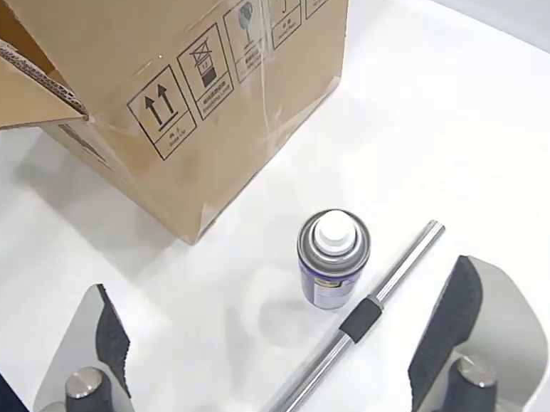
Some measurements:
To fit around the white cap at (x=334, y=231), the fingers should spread 0.024m.
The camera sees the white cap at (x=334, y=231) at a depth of 0.190m.
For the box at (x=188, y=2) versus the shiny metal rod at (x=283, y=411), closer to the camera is the box.
